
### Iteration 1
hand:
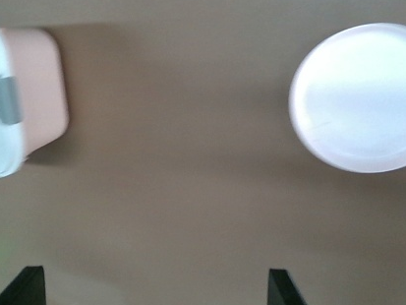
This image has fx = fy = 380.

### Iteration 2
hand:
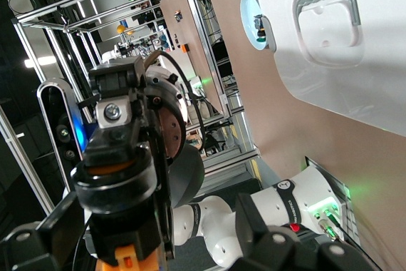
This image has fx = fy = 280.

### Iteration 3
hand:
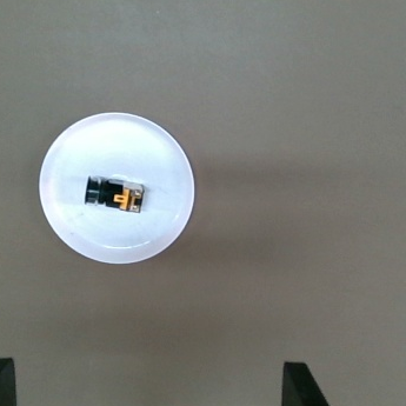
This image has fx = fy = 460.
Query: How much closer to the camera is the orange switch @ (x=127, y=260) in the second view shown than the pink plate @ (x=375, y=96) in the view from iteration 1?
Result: 33.7 centimetres
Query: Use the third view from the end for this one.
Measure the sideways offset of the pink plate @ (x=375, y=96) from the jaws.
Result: 25.1 centimetres to the right
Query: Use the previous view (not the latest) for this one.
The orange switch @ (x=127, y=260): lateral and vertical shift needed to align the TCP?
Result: 1.6 centimetres to the left, 1.7 centimetres down
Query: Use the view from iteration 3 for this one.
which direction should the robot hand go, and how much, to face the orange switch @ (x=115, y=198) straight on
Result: 6.4 centimetres to the left, 2.8 centimetres up
